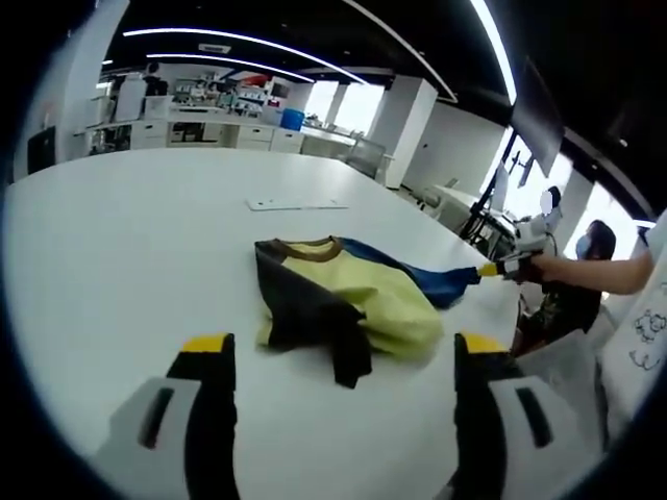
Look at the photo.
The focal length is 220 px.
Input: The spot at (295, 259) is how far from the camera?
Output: 1.2 feet
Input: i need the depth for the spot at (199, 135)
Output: 11.5 feet
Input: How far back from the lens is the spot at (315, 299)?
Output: 0.8 feet
